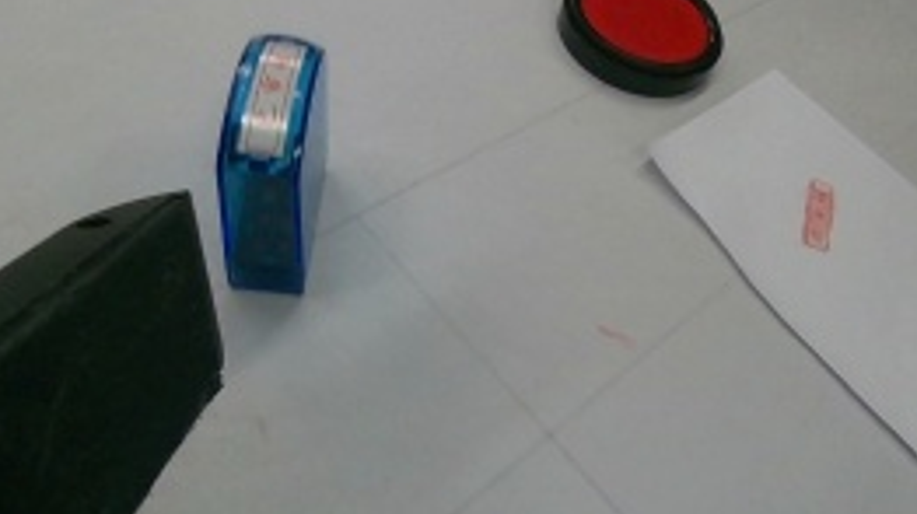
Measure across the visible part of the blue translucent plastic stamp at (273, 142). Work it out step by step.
True size ~ 6.9 cm
Edge pixels: (253, 289), (289, 37)
Apparent size = sqrt((289 - 253)**2 + (289 - 37)**2) = 255 px
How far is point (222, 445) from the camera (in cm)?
19.1
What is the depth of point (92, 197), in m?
0.22
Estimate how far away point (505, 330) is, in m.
0.23
